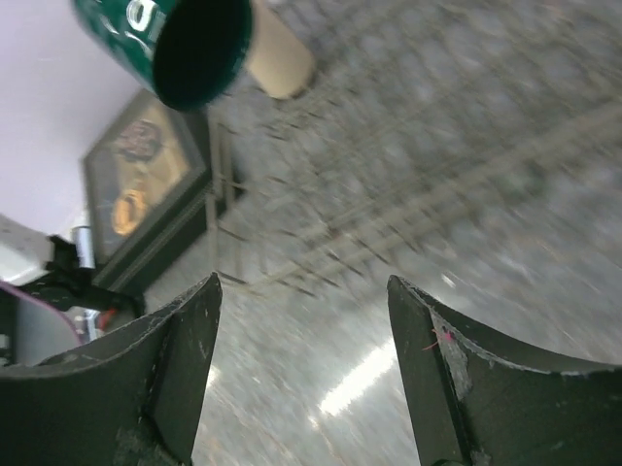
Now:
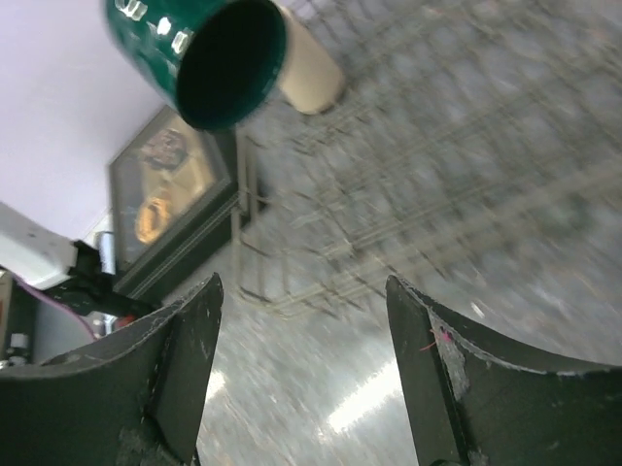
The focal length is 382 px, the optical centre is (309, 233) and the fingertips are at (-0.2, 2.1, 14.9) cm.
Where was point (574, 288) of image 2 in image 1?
[536, 254]
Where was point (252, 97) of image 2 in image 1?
[223, 77]
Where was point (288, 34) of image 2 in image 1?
[254, 14]
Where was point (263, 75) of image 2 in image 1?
[232, 54]
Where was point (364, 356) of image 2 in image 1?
[343, 333]
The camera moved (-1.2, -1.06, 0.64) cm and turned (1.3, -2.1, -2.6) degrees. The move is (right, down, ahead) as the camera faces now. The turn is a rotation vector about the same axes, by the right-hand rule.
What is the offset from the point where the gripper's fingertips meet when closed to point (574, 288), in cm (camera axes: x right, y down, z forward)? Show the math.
Match in image 1: (536, 254)
Lens distortion: small
Without the rotation = (536, 254) rotated by (-1.3, 2.1, 2.6) degrees = (554, 274)
Disparity in x = 554 − 574 = -20 px
Pixels from centre = 554 − 309 = 245 px
Depth = (focal length × move right − pixels from centre × move ahead) ÷ disparity = (382 × (-1.2) − 245 × 0.64) ÷ (-20) = (-458.4 − 156.8) ÷ (-20) = -615.2 ÷ (-20) = 30.8 cm
Right of the camera ≈ 21.8 cm
Down from the camera ≈ 4.5 cm
From the fingertips = (right, down, depth) − fingertips = (21.8, 4.5, 30.8) − (-0.2, 2.1, 14.9) = (22.0, 2.4, 15.9) cm
Would the fingertips close on that exact spot? no
